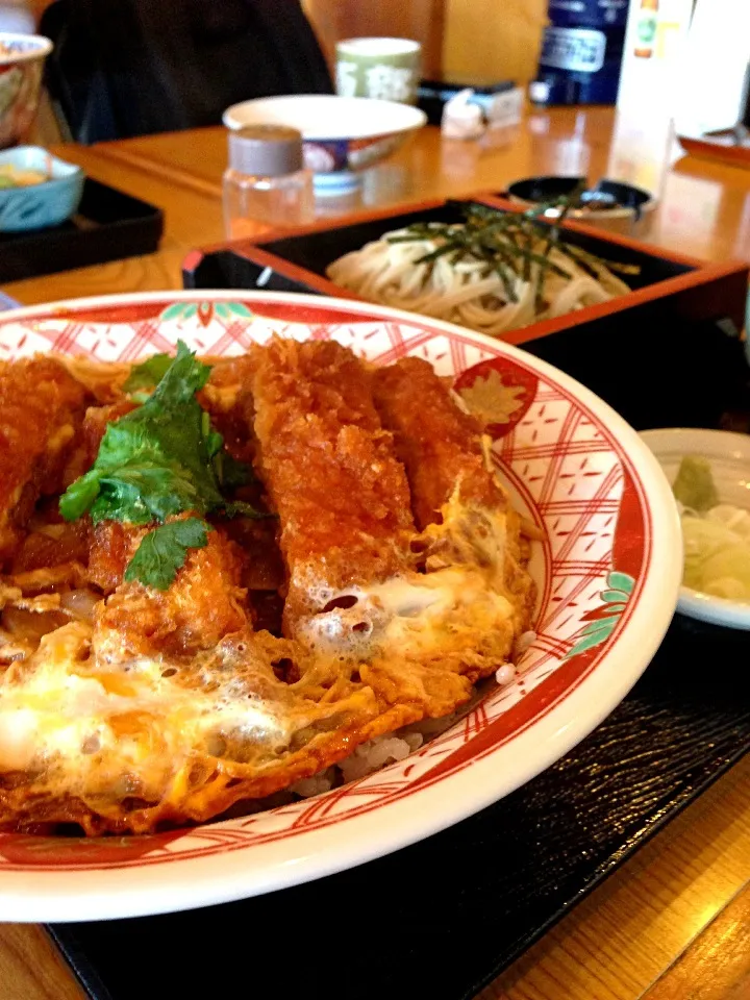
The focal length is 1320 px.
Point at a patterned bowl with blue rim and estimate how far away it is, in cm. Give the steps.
Position in the image: (333, 129)
Edge pixels: (223, 117), (421, 127)
Size in pixels = √((421 - 223)² + (127 - 117)²) = 198 px
Actual size ≈ 14.9 cm
Depth = focal length · actual size / size in pixels = 1320 · 14.9 / 198 = 99.3 cm
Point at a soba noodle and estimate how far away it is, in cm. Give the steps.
Position in the image: (470, 284)
Edge pixels: (326, 272), (628, 291)
Size in pixels = √((628 - 326)² + (291 - 272)²) = 303 px
Actual size ≈ 16.8 cm
Depth = focal length · actual size / size in pixels = 1320 · 16.8 / 303 = 73.2 cm
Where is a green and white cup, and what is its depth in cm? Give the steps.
Position in the image: (379, 69)
Edge pixels: (336, 66), (420, 72)
Size in pixels = √((420 - 336)² + (72 - 66)²) = 84 px
Actual size ≈ 7.1 cm
Depth = focal length · actual size / size in pixels = 1320 · 7.1 / 84 = 111.6 cm
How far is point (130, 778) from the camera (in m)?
0.45
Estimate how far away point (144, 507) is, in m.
0.49
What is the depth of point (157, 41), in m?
1.27
